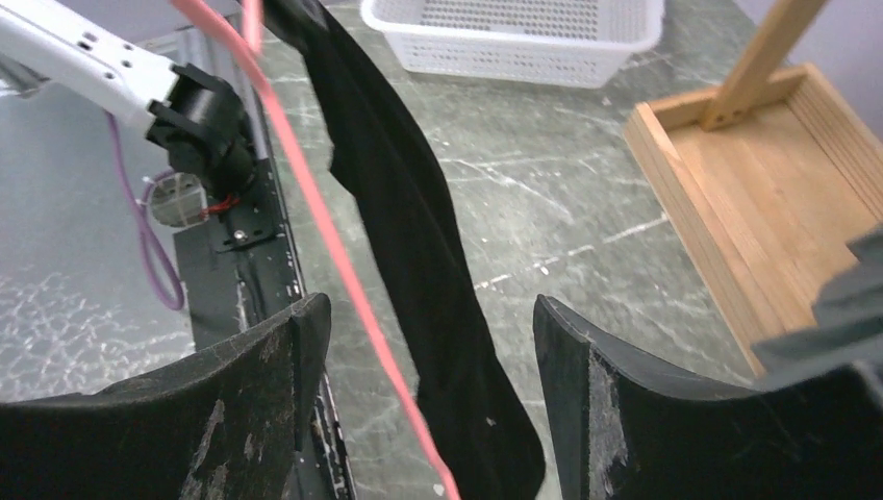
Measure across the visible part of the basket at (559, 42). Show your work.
True size ≈ 31.0 cm
Opposite edges: (389, 44), (656, 44)
Size in pixels = 656 - 389 = 267 px
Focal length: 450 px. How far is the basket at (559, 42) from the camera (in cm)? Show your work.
Depth = focal length * true size / size in pixels = 450 * 31.0 / 267 = 52.2 cm
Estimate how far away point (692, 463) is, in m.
0.056
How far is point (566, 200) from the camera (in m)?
0.536
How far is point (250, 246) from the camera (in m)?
0.516
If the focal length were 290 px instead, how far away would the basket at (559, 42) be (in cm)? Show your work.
Depth = focal length * true size / size in pixels = 290 * 31.0 / 267 = 33.7 cm
